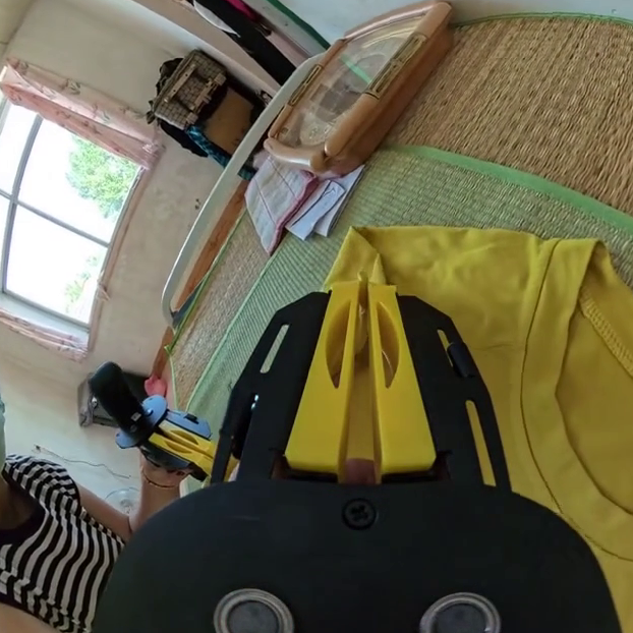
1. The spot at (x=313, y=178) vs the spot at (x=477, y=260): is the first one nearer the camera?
No
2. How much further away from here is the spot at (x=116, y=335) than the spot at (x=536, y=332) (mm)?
~3377 millimeters
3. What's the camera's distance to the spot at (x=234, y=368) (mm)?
~582 millimeters
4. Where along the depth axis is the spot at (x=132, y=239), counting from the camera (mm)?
~2943 millimeters
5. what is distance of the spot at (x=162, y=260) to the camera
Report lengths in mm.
~3247 millimeters
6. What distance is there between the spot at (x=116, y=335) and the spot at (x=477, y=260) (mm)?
~4476 millimeters
